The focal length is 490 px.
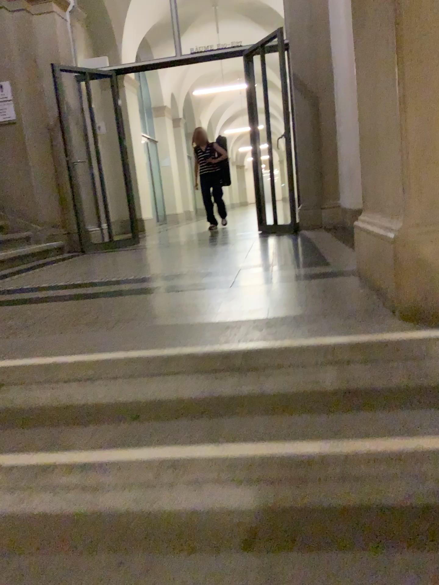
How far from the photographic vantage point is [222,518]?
1132mm

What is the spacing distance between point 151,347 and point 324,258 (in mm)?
1566

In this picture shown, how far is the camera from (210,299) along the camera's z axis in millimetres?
2053

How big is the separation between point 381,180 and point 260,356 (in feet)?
2.96

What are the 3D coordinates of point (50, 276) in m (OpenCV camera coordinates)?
(-1.15, -0.07, 3.33)

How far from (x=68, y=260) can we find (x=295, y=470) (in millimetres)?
3259

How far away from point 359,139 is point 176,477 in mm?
1485

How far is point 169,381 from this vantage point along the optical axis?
4.78 feet

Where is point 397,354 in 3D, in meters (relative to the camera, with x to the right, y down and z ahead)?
(0.52, 0.20, 1.40)

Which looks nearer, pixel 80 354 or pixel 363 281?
pixel 80 354

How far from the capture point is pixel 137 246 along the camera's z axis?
429cm

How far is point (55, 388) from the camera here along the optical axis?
4.96 ft

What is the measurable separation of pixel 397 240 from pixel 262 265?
130 centimetres

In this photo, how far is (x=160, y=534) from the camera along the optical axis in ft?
3.61

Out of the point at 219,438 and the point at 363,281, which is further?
the point at 363,281

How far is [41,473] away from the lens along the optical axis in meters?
1.24

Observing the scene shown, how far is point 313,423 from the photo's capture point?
1216mm

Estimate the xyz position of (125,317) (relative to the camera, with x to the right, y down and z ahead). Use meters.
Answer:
(-0.36, 0.12, 1.88)

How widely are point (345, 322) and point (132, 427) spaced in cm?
70

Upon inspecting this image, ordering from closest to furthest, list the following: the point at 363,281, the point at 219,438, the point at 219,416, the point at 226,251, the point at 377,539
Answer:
the point at 377,539
the point at 219,438
the point at 219,416
the point at 363,281
the point at 226,251

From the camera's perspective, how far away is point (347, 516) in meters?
1.09

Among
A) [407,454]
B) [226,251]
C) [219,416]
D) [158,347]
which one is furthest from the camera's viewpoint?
[226,251]

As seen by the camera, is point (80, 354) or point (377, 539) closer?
point (377, 539)
